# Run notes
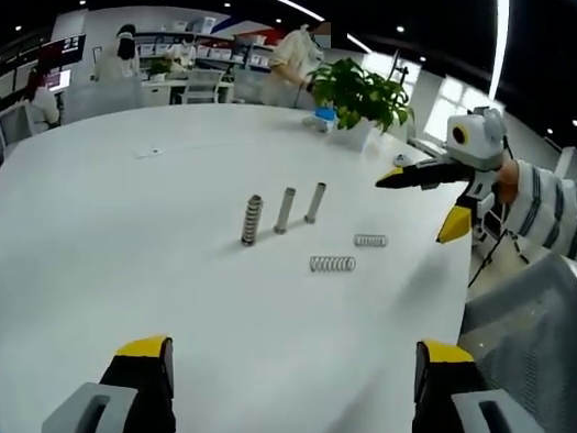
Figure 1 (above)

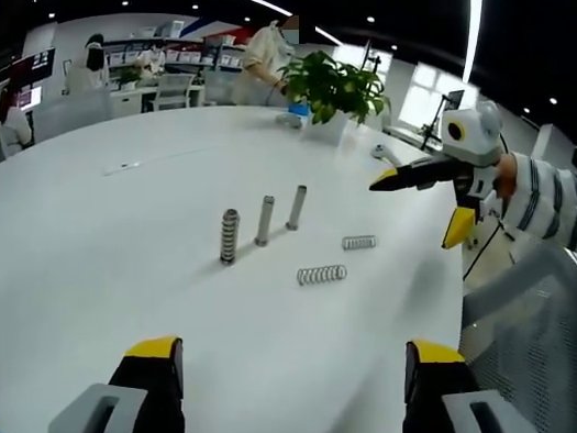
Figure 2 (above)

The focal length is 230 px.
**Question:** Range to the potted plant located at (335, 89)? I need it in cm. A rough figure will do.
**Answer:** Around 67 centimetres.

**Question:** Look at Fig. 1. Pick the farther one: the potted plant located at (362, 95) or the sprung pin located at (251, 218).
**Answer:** The potted plant.

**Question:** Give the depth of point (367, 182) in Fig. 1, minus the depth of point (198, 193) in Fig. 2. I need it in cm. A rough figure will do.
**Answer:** 20 centimetres.

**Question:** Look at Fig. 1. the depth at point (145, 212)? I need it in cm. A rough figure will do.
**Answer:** Around 26 centimetres.

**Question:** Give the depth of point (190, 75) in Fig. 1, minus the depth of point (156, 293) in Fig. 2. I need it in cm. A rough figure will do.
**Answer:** 222 centimetres.

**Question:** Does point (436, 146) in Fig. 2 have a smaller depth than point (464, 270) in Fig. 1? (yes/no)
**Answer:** No.

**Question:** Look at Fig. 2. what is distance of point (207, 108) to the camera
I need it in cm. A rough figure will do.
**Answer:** Around 105 centimetres.

